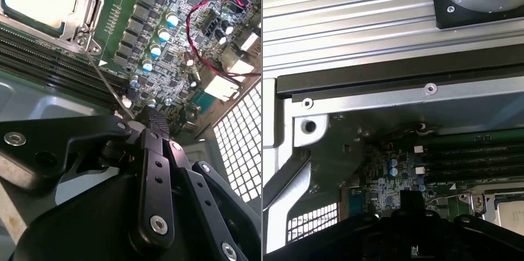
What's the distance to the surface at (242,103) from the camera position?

16.3 centimeters

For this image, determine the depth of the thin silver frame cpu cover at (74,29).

16.3 centimeters

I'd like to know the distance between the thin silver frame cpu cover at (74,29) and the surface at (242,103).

14.1 centimeters

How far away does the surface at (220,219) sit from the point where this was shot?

7.4 centimeters

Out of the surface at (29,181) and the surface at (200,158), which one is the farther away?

The surface at (200,158)

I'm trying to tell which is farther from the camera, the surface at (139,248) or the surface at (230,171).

The surface at (230,171)

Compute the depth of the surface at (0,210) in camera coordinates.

6.9 centimeters

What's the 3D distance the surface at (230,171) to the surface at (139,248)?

11.8 centimeters

